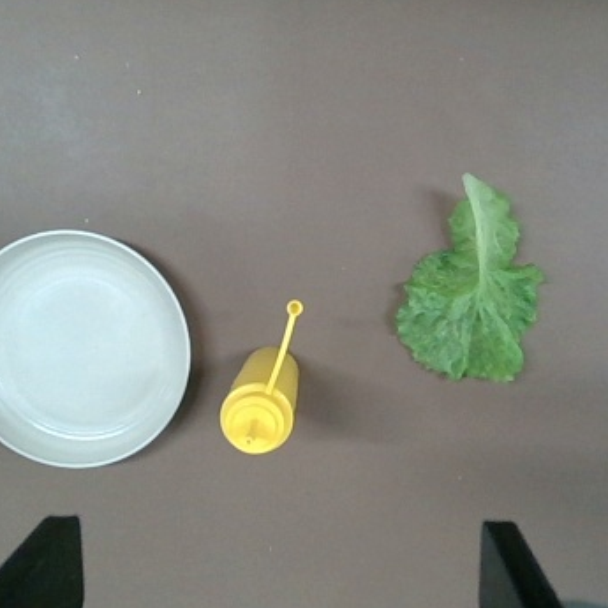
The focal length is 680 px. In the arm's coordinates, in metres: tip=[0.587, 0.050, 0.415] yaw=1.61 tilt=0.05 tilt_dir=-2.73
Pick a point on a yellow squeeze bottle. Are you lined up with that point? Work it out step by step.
Yellow squeeze bottle: pixel (259, 415)
Spot straight below the gripper: (324, 324)
Error right in the image ≈ -0.038 m
Error up in the image ≈ -0.039 m
Image right, in the arm's axes = (cos(yaw), sin(yaw)) = (cos(1.61), sin(1.61)) = (-0.039, 0.999)
Image up, in the arm's axes = (-sin(yaw), cos(yaw)) = (-0.999, -0.039)
Move = error right × image right + error up × image up = -0.038 × (-0.039, 0.999) + (-0.039) × (-0.999, -0.039) = (0.040, -0.036) m
Target = tip + move = (0.587, 0.050) + (0.040, -0.036) = (0.627, 0.014) m
Length of the move = √(0.040² + (-0.036)²) = 0.054 m
Lined up (within 0.02 m)? 0.054 ≥ 0.02, so no
